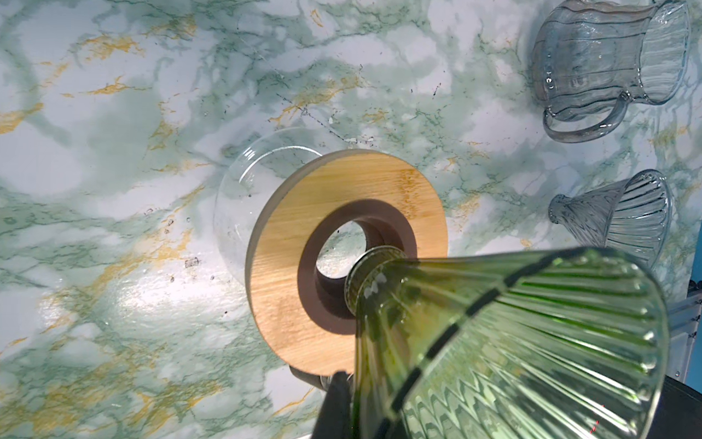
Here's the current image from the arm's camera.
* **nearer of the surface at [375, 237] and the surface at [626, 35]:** The surface at [375, 237].
